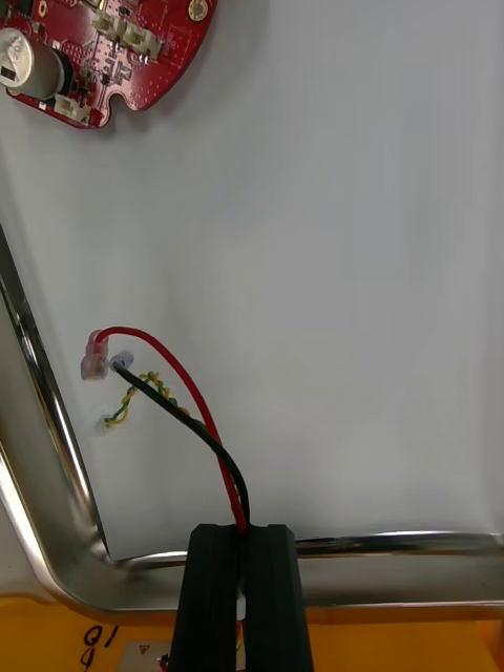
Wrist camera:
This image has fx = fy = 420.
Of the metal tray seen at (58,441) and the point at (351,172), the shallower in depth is the point at (351,172).
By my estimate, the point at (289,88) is 0.138 m from the camera.
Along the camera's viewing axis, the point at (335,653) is 0.196 m out.
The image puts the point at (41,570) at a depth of 0.190 m.
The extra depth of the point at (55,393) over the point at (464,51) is 0.056 m.
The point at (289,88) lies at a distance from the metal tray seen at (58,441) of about 0.176 m.
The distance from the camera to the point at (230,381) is 0.180 m.
